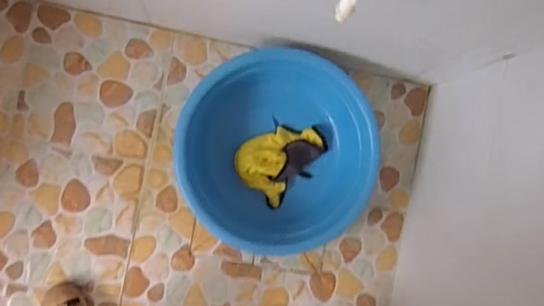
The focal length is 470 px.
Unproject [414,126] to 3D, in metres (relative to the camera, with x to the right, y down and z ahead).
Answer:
(0.337, -0.062, 1.096)

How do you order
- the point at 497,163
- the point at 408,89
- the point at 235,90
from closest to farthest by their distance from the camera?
the point at 497,163, the point at 235,90, the point at 408,89

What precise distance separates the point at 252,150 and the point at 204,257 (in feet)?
0.871

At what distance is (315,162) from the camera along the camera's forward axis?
1.073 metres

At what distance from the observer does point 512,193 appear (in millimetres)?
777

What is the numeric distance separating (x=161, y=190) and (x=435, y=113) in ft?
2.078

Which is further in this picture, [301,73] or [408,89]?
[408,89]

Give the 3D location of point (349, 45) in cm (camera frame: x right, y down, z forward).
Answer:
(18.2, -25.2, 109.4)

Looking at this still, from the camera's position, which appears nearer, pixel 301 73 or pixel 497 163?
pixel 497 163

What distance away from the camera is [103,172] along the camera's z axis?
103.8 cm

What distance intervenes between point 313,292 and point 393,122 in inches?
17.32

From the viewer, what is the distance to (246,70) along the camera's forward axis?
939mm

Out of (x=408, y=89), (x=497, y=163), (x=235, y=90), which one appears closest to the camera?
(x=497, y=163)

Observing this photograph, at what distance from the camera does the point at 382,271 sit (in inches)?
43.27

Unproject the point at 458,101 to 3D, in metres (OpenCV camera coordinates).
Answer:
(0.379, -0.104, 0.945)

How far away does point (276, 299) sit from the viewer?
106.9 cm

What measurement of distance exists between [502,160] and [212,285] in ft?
2.147

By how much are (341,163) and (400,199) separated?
19.0 cm

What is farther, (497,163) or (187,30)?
(187,30)

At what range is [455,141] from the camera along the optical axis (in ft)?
3.090

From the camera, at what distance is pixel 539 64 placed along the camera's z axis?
2.391 feet

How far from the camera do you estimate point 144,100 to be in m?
1.052

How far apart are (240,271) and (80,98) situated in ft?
1.724
